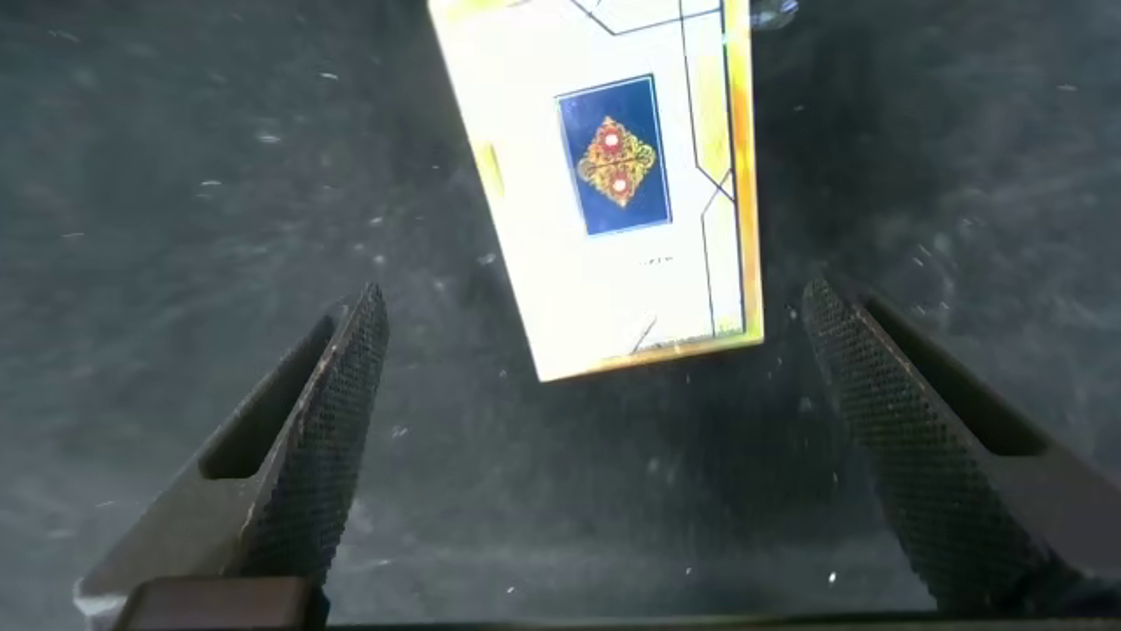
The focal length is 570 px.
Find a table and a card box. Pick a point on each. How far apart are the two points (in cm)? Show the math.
Table: pixel (176, 176), depth ≈ 14.5 cm
Card box: pixel (605, 176), depth ≈ 12.8 cm
Difference across the image ≈ 10.9 cm
Depth difference = 14.5 − 12.8 = 1.7 cm
Distance = √(difference across the image² + depth difference²) = √(10.9² + 1.7²) = 11.0 cm
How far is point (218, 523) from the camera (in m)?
0.067
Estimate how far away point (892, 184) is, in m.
0.144
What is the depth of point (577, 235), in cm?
13.5
